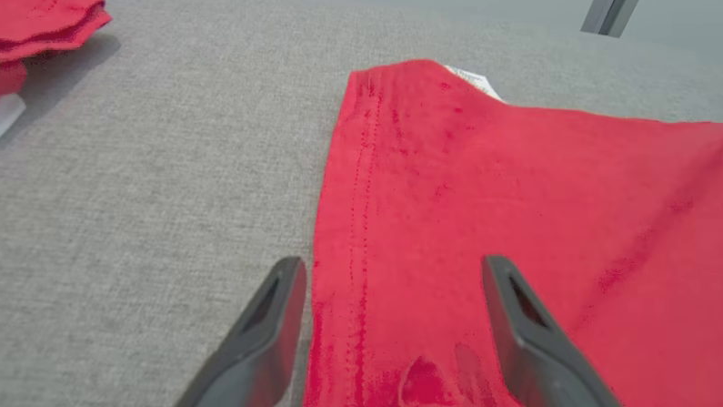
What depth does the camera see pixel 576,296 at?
13.5 cm

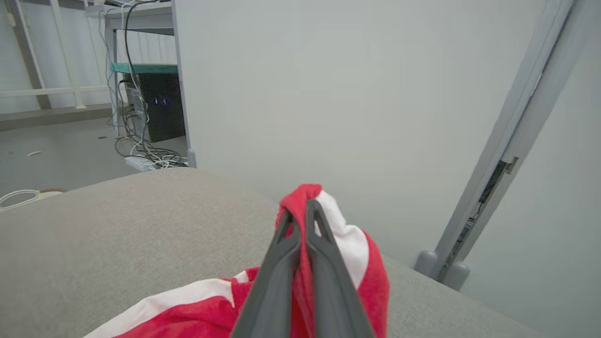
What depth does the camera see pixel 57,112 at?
157.2 cm

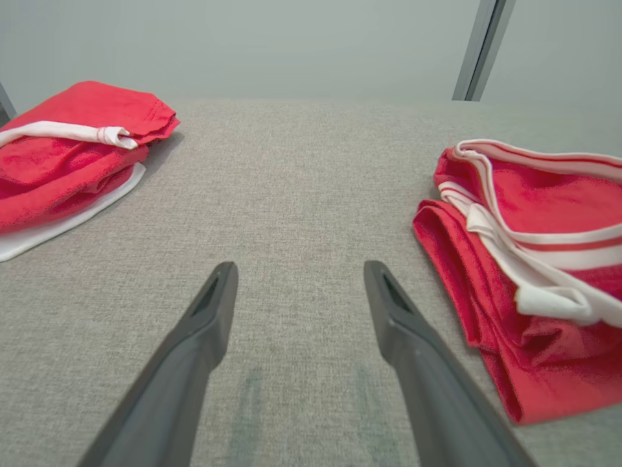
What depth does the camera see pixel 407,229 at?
19.9 cm

